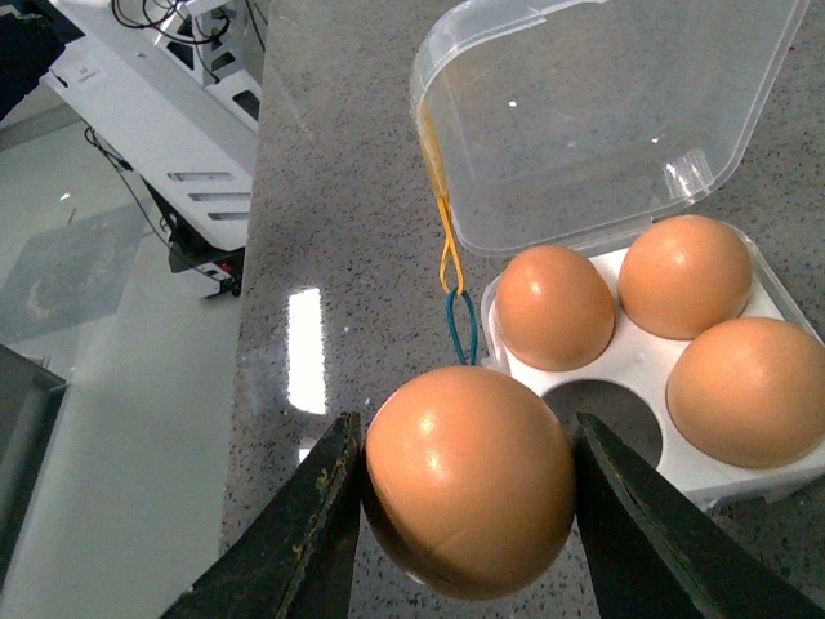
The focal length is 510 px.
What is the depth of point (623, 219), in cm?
20.1
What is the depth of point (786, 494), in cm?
16.6
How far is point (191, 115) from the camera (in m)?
1.22
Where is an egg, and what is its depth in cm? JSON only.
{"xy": [471, 493], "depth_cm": 8.0}
